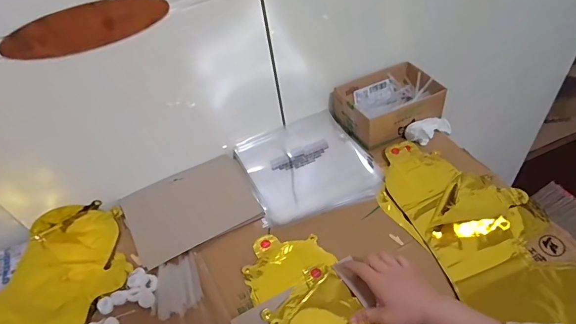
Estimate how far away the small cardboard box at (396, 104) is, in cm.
73.3
